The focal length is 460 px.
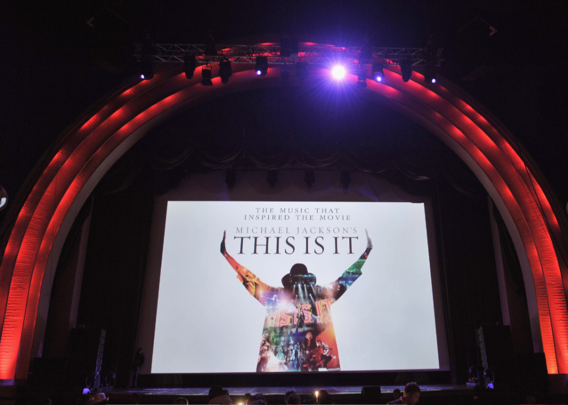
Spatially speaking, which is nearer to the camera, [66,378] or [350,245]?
[66,378]

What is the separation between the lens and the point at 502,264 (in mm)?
8570

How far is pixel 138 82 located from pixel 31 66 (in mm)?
1640

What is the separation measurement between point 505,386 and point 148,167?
24.2 feet

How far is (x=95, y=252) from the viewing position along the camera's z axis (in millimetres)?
8781

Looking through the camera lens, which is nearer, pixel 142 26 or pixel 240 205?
pixel 142 26

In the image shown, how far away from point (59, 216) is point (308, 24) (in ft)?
17.5

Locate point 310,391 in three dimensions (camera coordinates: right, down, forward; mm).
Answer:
(433, 3056, 7402)

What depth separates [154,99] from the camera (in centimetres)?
816

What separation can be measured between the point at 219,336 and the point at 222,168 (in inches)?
123

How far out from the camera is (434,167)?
876cm

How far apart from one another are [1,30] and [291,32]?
14.6 ft

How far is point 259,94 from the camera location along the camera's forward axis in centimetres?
874

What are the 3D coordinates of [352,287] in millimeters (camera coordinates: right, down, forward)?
(1278, 1580, 8477)

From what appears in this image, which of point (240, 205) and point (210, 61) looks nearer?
point (210, 61)

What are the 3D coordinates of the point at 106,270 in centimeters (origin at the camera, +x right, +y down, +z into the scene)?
(-338, 129, 868)

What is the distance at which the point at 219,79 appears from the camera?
326 inches

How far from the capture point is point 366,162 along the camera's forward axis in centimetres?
877

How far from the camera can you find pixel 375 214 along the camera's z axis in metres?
8.95

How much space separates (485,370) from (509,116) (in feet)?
14.4

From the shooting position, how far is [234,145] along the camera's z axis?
8.78m
